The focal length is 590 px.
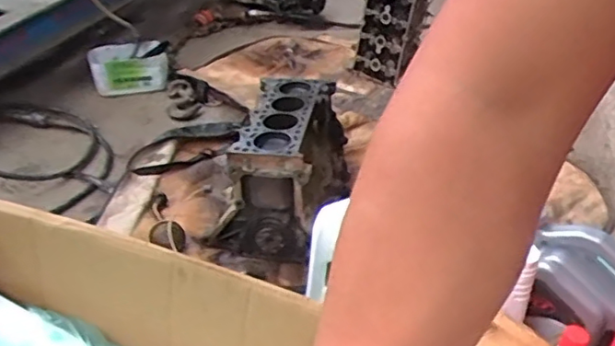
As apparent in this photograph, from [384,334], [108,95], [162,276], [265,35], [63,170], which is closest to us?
[384,334]

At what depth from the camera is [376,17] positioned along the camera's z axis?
5.829 feet

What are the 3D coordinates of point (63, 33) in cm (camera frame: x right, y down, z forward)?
(-75.4, -43.2, 183.6)

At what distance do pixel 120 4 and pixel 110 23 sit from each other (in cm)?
7.0

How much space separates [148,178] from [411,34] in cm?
88.6

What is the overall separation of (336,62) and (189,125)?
24.44 inches

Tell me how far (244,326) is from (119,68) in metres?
1.308

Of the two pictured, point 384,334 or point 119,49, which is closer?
point 384,334

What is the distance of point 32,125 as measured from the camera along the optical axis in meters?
1.612

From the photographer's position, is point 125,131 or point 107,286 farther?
point 125,131

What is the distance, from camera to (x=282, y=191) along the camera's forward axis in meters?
1.094

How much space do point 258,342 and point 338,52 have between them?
149.1cm

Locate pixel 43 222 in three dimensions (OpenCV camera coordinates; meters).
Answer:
(-0.332, 0.062, 0.745)

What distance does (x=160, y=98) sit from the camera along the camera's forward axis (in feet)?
5.875

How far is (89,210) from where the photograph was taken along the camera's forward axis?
1304 mm

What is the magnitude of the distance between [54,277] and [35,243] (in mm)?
51

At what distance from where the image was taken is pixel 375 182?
280 mm

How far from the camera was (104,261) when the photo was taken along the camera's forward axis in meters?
0.735

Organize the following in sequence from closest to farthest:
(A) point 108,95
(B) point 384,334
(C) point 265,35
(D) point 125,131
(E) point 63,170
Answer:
(B) point 384,334
(E) point 63,170
(D) point 125,131
(A) point 108,95
(C) point 265,35

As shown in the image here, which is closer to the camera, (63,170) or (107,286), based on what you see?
(107,286)

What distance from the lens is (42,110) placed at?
1.667 m

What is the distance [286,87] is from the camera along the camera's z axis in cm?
128.8

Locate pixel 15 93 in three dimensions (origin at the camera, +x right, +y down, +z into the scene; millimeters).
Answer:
(-861, -235, 1747)
